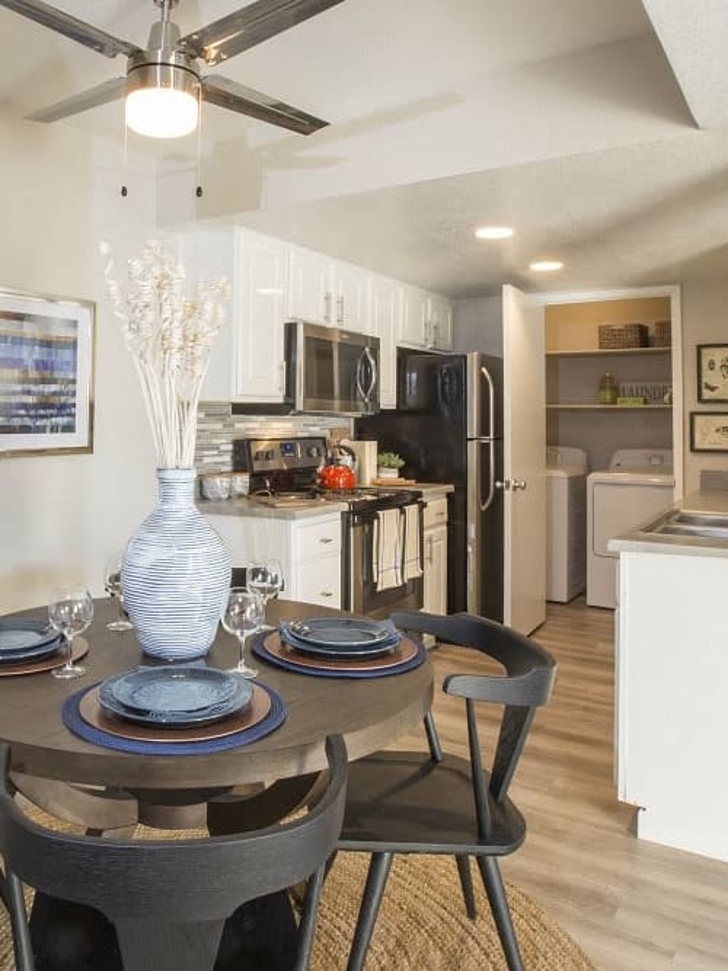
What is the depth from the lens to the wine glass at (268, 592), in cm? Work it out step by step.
Opposite edges: (264, 563), (264, 629)
True size across the line of sight ≈ 15.7 cm
Apparent size = 629 - 563 = 66 px
Focal length ≈ 800 px
Distance from the camera = focal length * true size / apparent size = 800 * 15.7 / 66 = 190.3 cm
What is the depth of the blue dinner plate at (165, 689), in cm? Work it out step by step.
Opposite edges: (98, 696), (251, 689)
True size across the line of sight ≈ 26.8 cm
Apparent size = sqrt((251 - 98)^2 + (696 - 689)^2) = 153 px
Distance from the camera = focal length * true size / apparent size = 800 * 26.8 / 153 = 140.1 cm
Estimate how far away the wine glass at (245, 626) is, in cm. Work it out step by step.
Opposite edges: (248, 589), (235, 674)
True size across the line of sight ≈ 18.1 cm
Apparent size = sqrt((248 - 235)^2 + (674 - 589)^2) = 86 px
Distance from the camera = focal length * true size / apparent size = 800 * 18.1 / 86 = 168.4 cm
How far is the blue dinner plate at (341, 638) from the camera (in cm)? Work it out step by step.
Opposite edges: (280, 638), (403, 638)
True size across the line of sight ≈ 25.7 cm
Apparent size = 403 - 280 = 123 px
Distance from the camera = focal length * true size / apparent size = 800 * 25.7 / 123 = 167.2 cm
